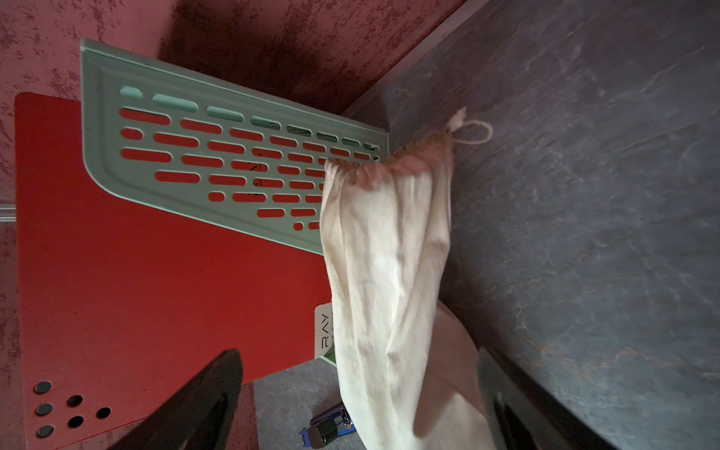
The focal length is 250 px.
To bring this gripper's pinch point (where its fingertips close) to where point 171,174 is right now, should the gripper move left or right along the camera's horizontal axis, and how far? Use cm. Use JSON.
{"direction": "left", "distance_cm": 12.8}

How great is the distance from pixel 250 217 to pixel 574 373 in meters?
0.281

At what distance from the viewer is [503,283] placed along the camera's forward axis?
0.234 meters

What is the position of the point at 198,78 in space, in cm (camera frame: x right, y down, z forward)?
(-11.5, -9.7, 18.5)

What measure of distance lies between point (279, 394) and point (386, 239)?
24.53 inches

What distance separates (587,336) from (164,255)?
341mm

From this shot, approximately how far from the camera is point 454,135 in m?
0.264

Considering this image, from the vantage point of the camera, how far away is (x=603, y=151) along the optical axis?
0.597 ft

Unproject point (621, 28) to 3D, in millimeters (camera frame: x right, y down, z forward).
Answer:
(184, -123, 173)

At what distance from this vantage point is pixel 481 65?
0.796 ft

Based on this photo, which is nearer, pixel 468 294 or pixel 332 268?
pixel 332 268

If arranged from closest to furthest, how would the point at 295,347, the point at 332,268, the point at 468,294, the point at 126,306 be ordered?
the point at 332,268
the point at 126,306
the point at 468,294
the point at 295,347

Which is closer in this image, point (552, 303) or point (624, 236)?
point (624, 236)

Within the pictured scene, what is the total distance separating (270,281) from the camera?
26.2 centimetres

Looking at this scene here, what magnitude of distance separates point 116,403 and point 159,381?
0.089 feet

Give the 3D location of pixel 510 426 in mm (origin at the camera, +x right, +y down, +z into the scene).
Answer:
(47, 58, 76)

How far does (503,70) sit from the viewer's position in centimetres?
22.9

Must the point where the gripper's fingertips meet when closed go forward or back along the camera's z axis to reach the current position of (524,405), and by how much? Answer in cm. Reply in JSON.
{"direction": "back", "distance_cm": 2.5}

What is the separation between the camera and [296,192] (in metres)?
0.235

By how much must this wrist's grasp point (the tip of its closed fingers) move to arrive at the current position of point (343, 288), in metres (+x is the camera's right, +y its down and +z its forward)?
(-0.009, -0.007, 0.078)

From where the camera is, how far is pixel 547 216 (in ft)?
0.680

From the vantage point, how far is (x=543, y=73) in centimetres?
20.7

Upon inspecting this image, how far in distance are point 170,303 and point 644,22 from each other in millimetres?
399

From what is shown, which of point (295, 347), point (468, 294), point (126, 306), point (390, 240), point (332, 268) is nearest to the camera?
point (390, 240)

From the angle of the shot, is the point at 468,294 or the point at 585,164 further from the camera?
the point at 468,294

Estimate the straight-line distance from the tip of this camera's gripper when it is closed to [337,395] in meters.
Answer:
0.411

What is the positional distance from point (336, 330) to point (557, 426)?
0.511ft
